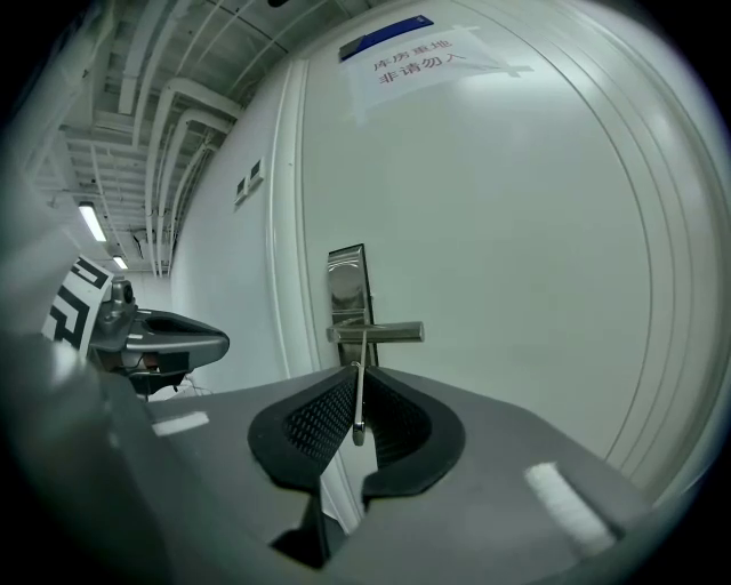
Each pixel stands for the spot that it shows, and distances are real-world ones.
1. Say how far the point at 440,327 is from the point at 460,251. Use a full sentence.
The point at 440,327 and the point at 460,251 are 97 millimetres apart.
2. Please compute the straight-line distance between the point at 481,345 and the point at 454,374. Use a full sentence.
Between the point at 481,345 and the point at 454,374, the distance is 52 millimetres.
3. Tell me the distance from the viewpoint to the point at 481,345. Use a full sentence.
The z-distance from the camera to the point at 481,345 is 182 millimetres.
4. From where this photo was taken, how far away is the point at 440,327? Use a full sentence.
The distance from the camera to the point at 440,327 comes out to 206 millimetres.
